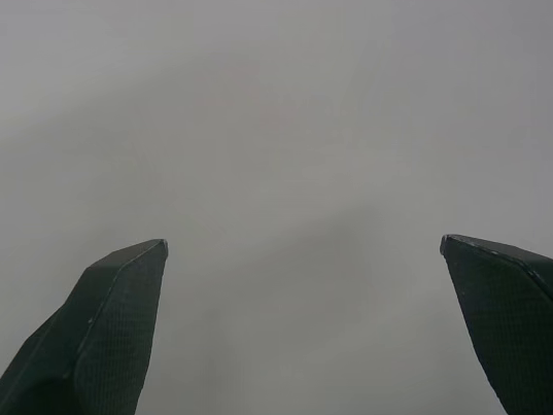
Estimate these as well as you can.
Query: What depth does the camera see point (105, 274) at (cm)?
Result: ~7.0 centimeters
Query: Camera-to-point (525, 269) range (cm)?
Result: ~7.2 centimeters
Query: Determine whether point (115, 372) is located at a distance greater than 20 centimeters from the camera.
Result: no
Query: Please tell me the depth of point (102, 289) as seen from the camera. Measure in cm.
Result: ~6.6 centimeters
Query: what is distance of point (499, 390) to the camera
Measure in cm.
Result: ~7.8 centimeters
